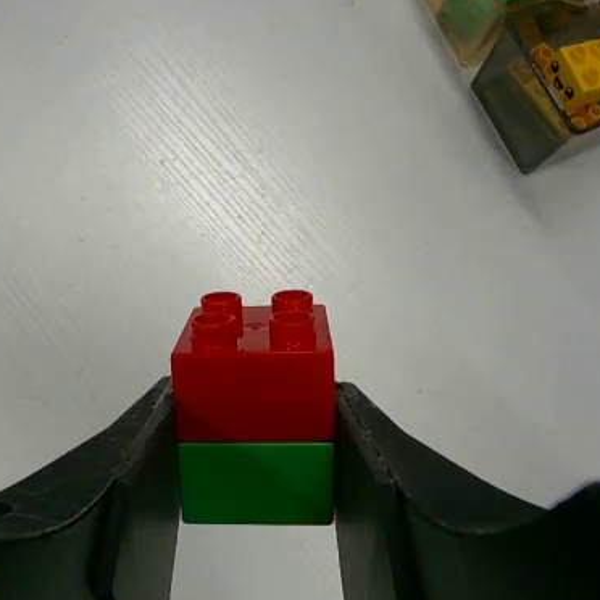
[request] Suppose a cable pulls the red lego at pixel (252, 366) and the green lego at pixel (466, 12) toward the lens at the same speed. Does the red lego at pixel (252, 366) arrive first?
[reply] yes
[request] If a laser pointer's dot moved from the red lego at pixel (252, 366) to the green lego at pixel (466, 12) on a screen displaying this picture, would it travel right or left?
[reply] right
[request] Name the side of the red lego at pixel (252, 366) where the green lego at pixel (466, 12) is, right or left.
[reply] right
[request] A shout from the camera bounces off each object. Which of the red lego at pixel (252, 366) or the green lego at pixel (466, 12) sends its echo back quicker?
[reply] the red lego
